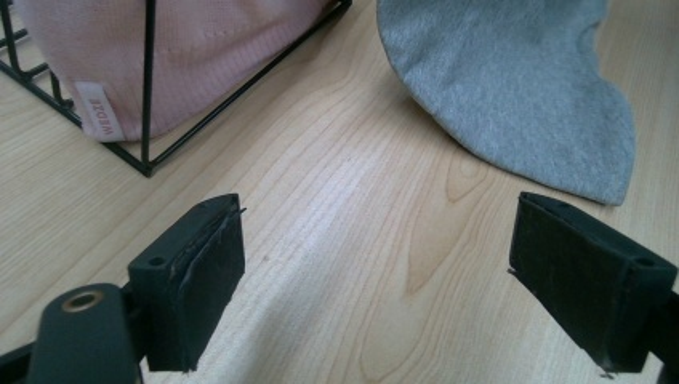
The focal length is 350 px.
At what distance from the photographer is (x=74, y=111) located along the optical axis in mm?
186

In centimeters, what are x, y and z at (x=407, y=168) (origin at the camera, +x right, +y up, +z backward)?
(3.8, 1.3, -19.5)

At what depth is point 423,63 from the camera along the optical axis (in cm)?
20.7

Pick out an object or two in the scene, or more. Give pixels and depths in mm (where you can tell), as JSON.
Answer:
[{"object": "grey beanie", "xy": [511, 88], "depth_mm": 230}, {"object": "pink beanie", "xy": [159, 55]}]

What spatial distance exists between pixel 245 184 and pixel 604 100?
0.813 ft

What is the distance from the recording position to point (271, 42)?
0.688ft

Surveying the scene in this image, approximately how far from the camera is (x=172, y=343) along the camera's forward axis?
6.9cm

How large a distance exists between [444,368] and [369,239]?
0.214 feet

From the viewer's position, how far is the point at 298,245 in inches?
6.58

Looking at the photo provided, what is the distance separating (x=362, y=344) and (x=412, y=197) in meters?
0.08

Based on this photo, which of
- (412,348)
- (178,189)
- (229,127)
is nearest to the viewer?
(412,348)

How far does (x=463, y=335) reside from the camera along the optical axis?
0.511 feet

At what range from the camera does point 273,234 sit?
168 millimetres

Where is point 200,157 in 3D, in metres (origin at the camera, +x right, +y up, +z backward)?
(-0.073, 0.018, -0.183)

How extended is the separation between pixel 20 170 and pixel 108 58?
8.3cm

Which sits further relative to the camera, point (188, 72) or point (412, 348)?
point (188, 72)

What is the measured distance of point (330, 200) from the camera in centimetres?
18.0

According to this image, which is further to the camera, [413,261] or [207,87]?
[207,87]
